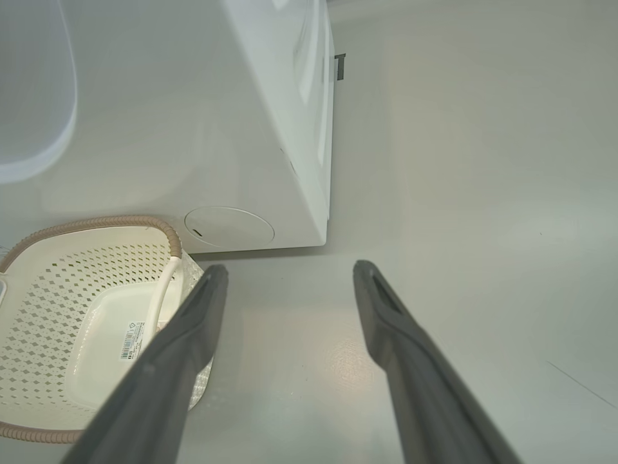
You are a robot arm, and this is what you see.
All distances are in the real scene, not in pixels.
straight-line distance the point at (x=184, y=216) to the point at (x=126, y=35) ... 21 cm
washing machine pixel ... (x=239, y=129)
